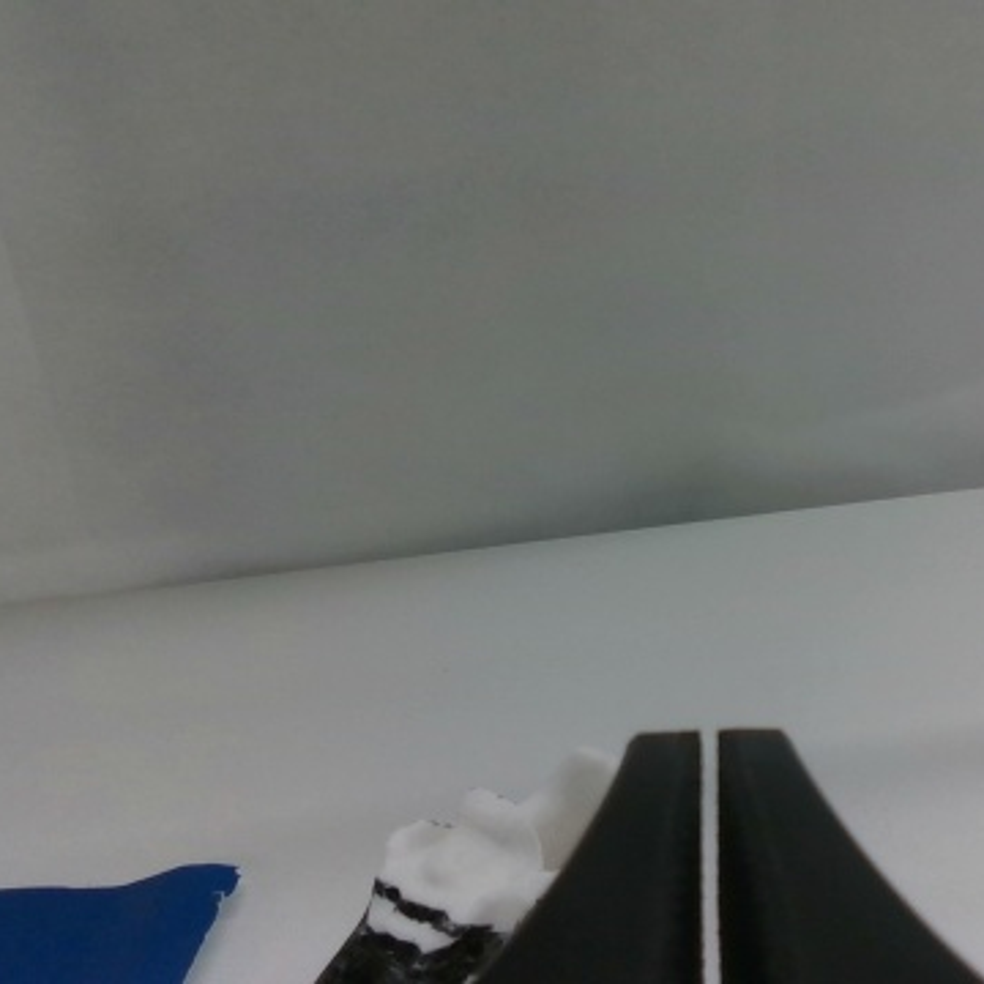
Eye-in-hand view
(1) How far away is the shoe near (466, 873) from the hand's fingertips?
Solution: Roughly 185 mm.
